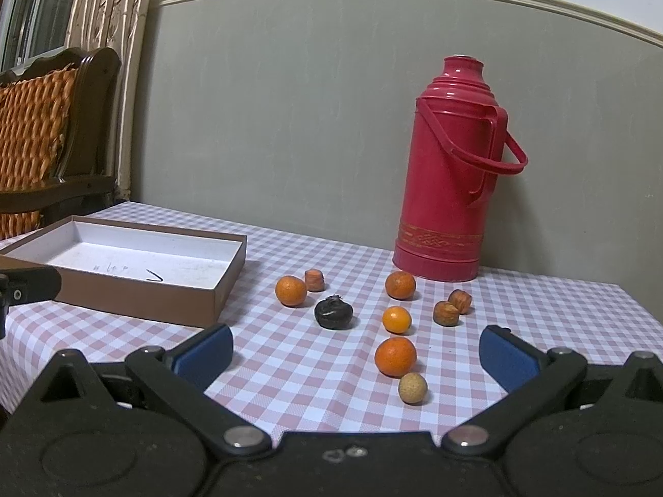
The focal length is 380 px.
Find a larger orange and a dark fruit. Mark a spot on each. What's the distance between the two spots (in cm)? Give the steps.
Larger orange: at (396, 355), depth ≈ 33.5 cm
Dark fruit: at (334, 313), depth ≈ 41.7 cm
Offset across the image ≈ 6.5 cm
Depth offset = 41.7 − 33.5 = 8.2 cm
Distance = √(offset across the image² + depth offset²) = √(6.5² + 8.2²) = 10.5 cm
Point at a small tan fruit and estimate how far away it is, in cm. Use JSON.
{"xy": [413, 387], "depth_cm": 29.7}
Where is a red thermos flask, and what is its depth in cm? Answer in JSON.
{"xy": [462, 136], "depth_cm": 55.5}
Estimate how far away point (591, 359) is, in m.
0.384
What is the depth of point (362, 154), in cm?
75.8
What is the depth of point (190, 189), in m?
0.870
